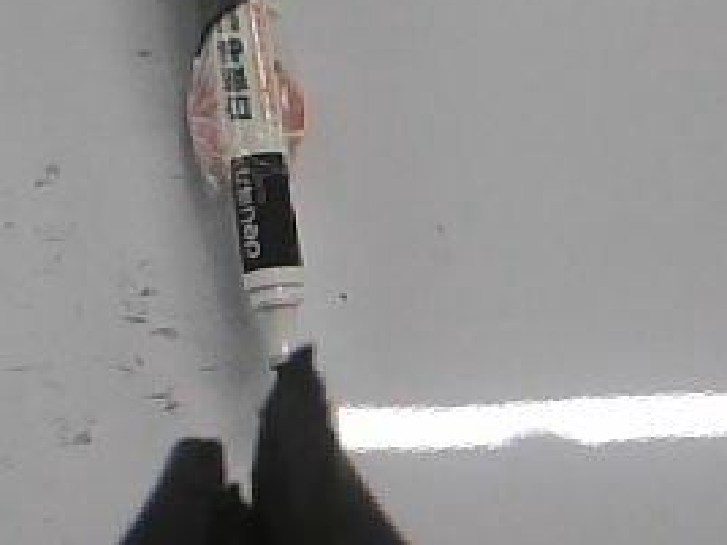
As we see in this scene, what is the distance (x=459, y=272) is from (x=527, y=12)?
0.073 meters

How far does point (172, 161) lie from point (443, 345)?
0.084 m

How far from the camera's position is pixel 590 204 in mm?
349

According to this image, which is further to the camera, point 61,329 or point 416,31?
point 416,31

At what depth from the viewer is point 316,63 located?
34.9 cm

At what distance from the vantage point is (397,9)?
0.353m

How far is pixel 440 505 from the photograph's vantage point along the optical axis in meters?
0.333

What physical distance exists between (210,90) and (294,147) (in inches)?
1.08

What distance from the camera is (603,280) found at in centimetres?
34.6

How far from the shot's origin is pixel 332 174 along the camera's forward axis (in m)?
0.345

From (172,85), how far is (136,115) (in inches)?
0.48

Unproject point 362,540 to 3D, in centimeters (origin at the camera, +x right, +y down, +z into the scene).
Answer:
(0.0, 2.0, 10.1)

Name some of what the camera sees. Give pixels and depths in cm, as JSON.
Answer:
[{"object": "marker", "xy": [245, 101], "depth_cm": 31.9}]

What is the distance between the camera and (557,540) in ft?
1.098

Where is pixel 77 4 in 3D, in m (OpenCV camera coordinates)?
(-0.076, -0.071, 0.345)

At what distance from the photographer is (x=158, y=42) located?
1.134 ft
